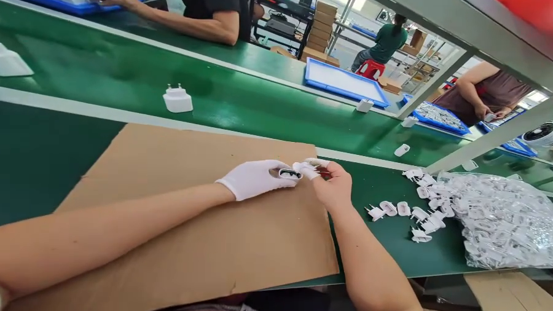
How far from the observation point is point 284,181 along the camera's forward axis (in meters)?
0.385

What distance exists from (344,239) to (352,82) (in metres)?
1.014

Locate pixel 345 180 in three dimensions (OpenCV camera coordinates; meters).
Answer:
(0.121, 0.058, 0.322)

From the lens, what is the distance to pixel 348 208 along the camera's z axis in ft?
0.983

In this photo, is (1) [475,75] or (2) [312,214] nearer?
(2) [312,214]

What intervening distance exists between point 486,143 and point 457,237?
0.342m

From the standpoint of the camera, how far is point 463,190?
1.464ft

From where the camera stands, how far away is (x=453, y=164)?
18.64 inches

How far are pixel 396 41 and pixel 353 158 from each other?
308.3 cm

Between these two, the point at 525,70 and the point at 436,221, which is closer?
the point at 525,70

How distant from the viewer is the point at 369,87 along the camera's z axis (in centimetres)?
95.8

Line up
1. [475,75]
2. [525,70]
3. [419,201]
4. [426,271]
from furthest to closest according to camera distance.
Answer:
[475,75], [419,201], [426,271], [525,70]

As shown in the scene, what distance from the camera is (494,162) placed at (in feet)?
3.971

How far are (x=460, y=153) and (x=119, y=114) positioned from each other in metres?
0.869

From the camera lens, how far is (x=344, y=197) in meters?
0.309

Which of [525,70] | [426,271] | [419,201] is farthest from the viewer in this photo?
[419,201]

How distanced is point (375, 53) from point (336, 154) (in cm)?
315.5

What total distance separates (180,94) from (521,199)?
95.4 cm

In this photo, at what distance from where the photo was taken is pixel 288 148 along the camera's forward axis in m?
0.488

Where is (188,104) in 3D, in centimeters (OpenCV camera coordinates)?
(-19.0, -15.7, 53.8)

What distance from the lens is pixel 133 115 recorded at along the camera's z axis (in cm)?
52.2

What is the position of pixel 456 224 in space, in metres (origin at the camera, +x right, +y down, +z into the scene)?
(0.462, 0.242, 0.379)

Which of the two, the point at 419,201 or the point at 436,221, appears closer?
the point at 436,221
